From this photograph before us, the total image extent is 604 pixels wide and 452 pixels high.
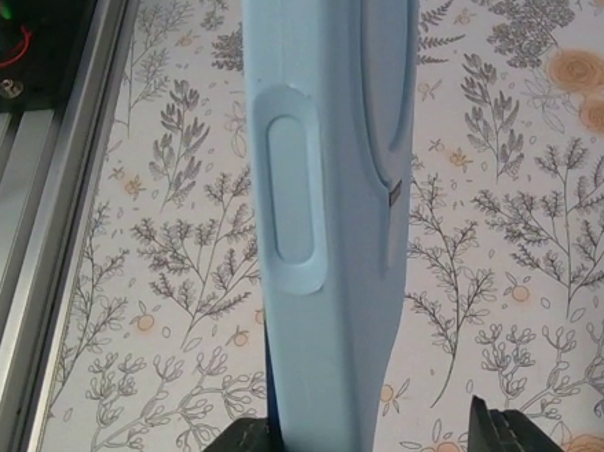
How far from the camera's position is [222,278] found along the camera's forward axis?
1.118ft

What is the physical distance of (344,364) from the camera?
3.25 inches

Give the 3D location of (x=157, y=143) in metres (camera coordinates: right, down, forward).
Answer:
(-0.093, -0.054, 0.403)

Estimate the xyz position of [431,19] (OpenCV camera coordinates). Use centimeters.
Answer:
(9.5, -15.1, 42.6)

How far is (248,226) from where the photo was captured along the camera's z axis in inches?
14.05

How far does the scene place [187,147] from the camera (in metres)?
0.397

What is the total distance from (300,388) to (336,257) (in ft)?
0.068

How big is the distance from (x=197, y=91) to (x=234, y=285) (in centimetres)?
15.7

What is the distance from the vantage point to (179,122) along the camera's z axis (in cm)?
41.0

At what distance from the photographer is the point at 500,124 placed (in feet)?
1.202

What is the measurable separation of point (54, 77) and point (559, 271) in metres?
0.357

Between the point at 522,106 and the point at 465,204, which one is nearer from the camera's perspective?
the point at 465,204

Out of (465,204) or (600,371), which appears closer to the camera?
(600,371)

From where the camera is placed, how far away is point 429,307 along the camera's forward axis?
0.310 m

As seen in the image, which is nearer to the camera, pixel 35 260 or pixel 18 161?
pixel 35 260

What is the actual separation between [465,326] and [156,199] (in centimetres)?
20.3

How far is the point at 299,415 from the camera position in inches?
3.38

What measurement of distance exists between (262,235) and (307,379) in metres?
0.022

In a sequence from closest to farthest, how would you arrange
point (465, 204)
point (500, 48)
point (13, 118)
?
point (465, 204) < point (500, 48) < point (13, 118)

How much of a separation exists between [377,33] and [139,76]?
38.3cm

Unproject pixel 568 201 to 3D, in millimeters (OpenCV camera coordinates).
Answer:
(156, -14, 329)

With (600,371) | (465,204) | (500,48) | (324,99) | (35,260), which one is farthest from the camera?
(500,48)

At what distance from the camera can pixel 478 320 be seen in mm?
301
